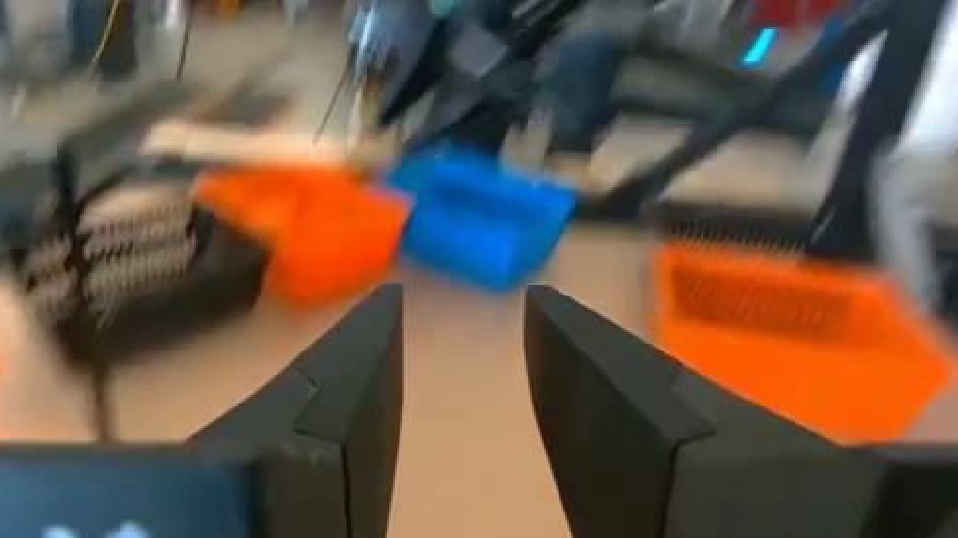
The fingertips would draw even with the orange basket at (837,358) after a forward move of 8.0 inches.
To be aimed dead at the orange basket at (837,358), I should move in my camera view down.
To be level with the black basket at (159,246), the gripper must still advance 13.6 inches.
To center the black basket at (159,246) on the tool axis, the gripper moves 7.9 inches to the left and 5.6 inches down.
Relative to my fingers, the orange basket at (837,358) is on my right.
